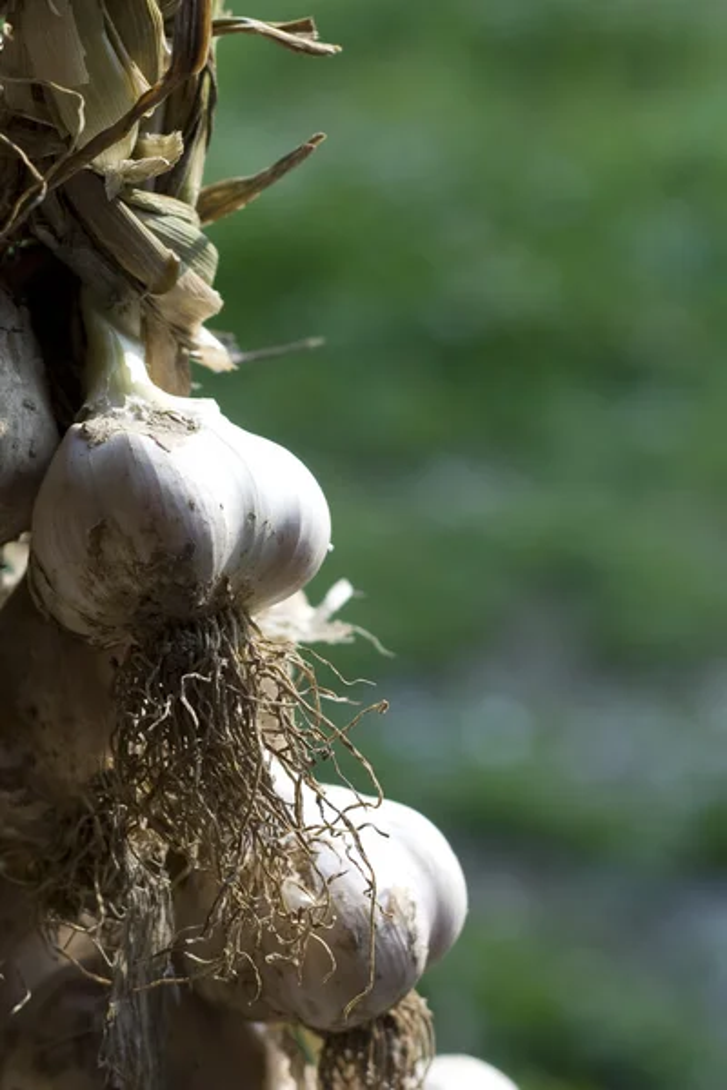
Operator: Tell me the distance from the viewpoint to the curled dried leaf seen at (278, 35). Measure in inches.
Robot: 20.1 in.
